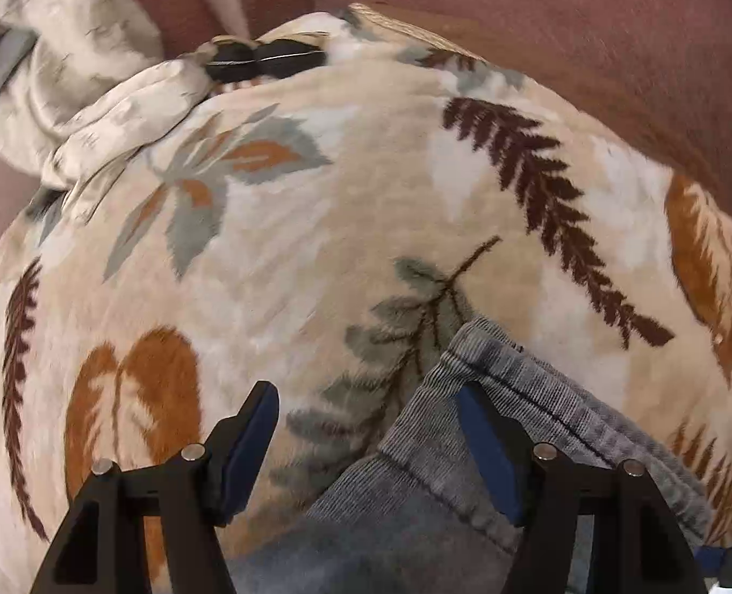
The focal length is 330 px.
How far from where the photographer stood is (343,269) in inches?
6.14

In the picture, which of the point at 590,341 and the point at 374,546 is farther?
the point at 590,341

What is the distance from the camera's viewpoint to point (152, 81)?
19.2 centimetres

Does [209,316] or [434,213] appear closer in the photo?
[209,316]

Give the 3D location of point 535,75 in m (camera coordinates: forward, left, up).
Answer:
(0.229, -0.160, 0.210)

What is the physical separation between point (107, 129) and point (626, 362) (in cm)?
38.9

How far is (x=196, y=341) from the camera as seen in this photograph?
0.468 feet

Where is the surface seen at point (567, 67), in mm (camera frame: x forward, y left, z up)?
(221, -200, 230)

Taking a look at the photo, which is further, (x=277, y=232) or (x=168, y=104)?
(x=168, y=104)

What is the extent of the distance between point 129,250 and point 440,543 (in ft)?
0.75

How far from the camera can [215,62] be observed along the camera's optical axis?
221mm

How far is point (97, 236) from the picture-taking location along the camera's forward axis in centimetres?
18.0

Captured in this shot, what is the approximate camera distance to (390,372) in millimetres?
134

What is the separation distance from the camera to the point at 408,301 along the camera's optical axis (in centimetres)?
14.8

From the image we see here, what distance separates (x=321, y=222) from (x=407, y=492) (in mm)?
133

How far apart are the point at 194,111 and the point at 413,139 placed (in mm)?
194

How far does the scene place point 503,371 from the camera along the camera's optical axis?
11.5cm
